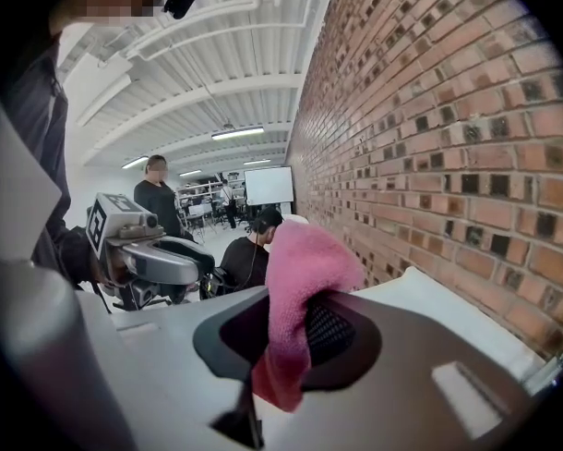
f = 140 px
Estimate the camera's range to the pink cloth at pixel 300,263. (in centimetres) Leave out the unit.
8.2
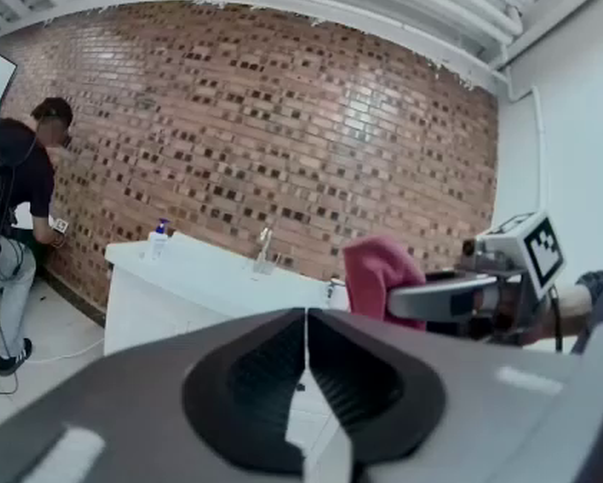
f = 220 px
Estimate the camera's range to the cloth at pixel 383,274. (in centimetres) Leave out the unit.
18.8
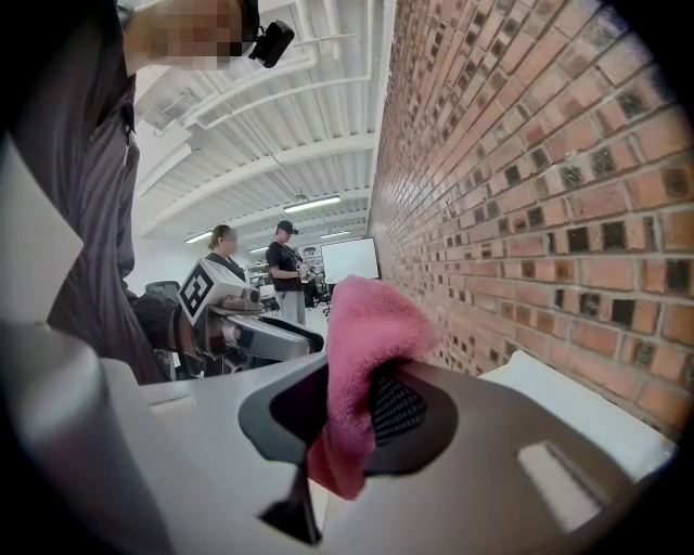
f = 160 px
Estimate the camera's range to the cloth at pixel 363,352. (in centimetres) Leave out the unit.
7.2
